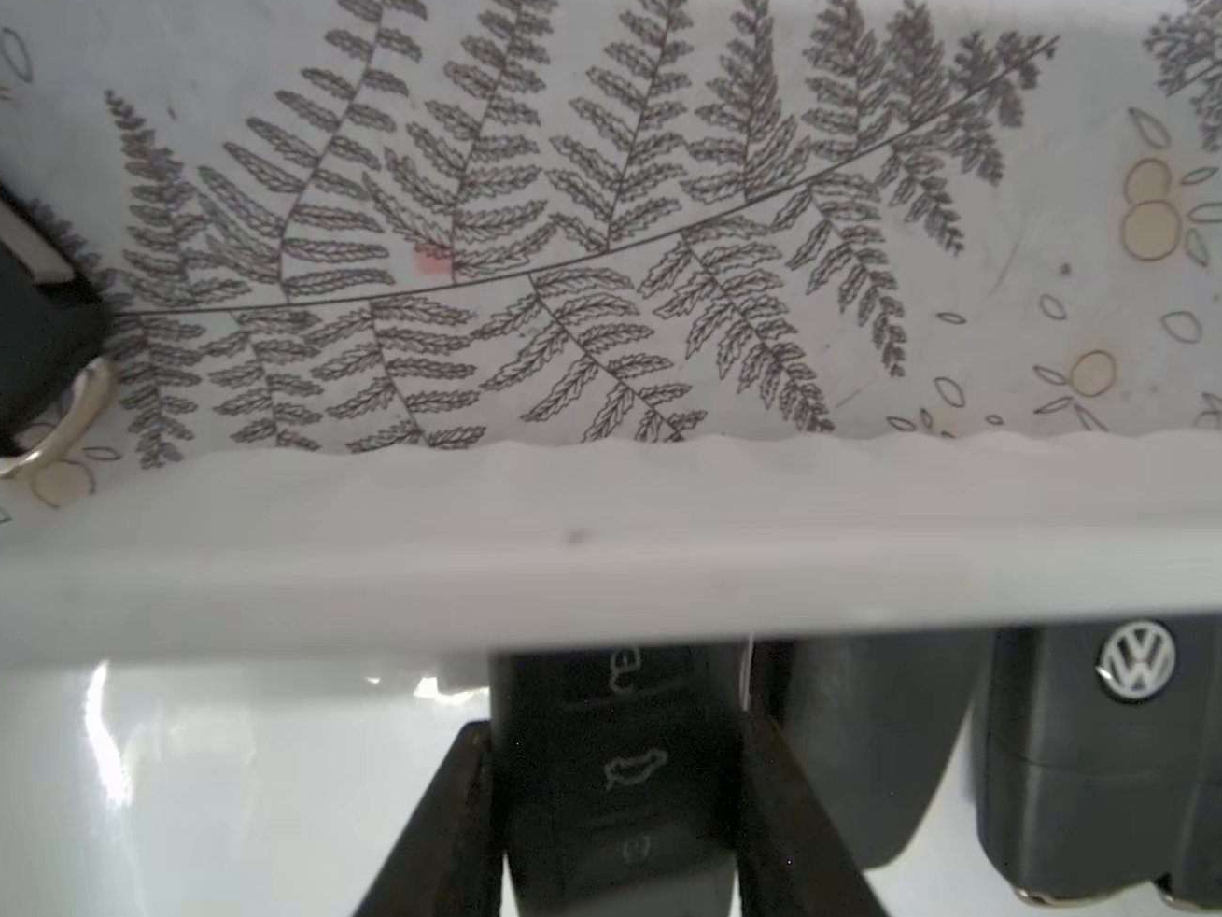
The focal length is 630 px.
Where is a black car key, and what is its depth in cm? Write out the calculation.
Pixel: (614, 726)
Edges: (498, 795), (735, 795)
Size in the image = 735 - 498 = 237 px
Actual size ~ 2.9 cm
Distance from the camera = focal length * actual size / size in the image = 630 * 2.9 / 237 = 7.7 cm
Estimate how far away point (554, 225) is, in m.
0.098
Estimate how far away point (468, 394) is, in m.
0.101
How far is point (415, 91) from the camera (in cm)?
9.2
